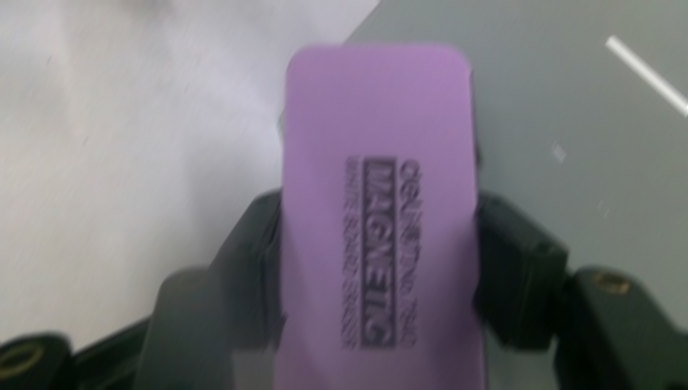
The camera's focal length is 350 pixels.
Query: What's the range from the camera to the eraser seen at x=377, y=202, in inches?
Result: about 3.0 in
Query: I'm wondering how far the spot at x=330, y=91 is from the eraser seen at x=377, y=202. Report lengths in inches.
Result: about 1.1 in
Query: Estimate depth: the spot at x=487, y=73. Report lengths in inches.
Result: about 4.6 in
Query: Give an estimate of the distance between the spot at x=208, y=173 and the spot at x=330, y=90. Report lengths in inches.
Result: about 3.8 in
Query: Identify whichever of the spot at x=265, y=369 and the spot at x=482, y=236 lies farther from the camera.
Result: the spot at x=265, y=369
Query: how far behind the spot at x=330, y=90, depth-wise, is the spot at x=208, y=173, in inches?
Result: about 3.0 in
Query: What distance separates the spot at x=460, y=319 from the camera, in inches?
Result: about 2.9 in
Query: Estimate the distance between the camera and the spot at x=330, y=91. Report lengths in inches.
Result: about 3.2 in
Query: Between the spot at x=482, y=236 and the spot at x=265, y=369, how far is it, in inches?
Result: about 3.4 in
